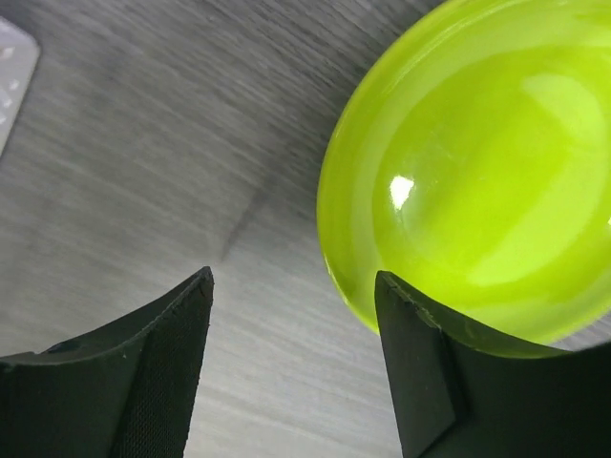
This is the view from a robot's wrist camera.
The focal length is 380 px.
Between the point at (340, 343) and the worktop at pixel (144, 143), the one that lies farther from the camera is the point at (340, 343).
The photo places the point at (97, 426) at a depth of 63 millimeters.
The lime plate at pixel (477, 162) lies at a distance from the worktop at pixel (144, 143) of about 125 millimeters.
The distance from the camera to the lime plate at pixel (477, 162) is 144 millimeters.
The photo places the point at (31, 80) at a depth of 124 millimeters.
Between the point at (536, 278) and the point at (117, 382), the distance is 166 millimeters.
